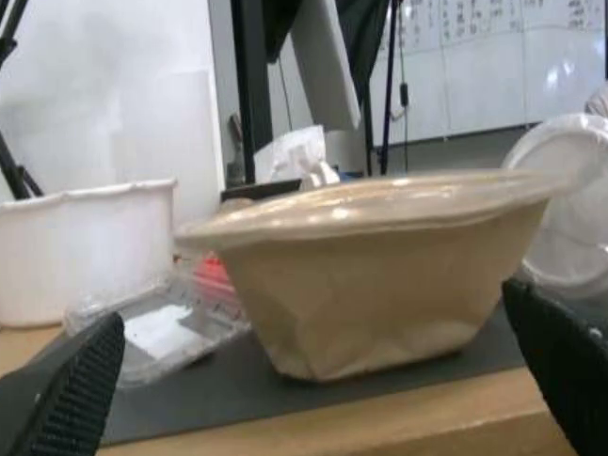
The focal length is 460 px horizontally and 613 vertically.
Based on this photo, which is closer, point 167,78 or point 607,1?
point 167,78

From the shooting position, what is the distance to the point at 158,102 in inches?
30.28

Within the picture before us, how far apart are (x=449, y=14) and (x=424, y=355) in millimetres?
2796

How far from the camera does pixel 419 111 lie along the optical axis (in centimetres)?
274.6

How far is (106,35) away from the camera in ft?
2.52

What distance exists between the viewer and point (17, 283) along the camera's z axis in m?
0.42

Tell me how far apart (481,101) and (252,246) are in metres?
2.87

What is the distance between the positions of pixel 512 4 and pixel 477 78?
0.37 meters

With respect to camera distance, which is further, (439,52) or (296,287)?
(439,52)

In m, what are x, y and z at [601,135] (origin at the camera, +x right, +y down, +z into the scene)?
(0.171, -0.039, 0.277)

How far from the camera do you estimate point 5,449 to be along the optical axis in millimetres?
71

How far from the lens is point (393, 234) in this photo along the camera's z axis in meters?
0.19

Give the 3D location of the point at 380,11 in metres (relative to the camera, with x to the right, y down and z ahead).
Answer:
(0.241, -0.508, 1.500)

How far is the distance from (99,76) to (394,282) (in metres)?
0.72

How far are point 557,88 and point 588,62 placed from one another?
22.3cm

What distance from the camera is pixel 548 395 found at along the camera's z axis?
109 millimetres

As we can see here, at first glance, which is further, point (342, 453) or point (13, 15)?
point (13, 15)

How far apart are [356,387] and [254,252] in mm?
72

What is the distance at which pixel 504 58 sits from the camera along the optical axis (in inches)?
110.51

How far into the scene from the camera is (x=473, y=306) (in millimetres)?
223

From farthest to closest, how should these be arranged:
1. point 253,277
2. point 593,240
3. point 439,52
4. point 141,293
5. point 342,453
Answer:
1. point 439,52
2. point 141,293
3. point 593,240
4. point 253,277
5. point 342,453

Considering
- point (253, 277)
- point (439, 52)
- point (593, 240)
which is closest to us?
point (253, 277)

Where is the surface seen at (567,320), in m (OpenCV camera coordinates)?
(0.057, 0.015, 0.102)
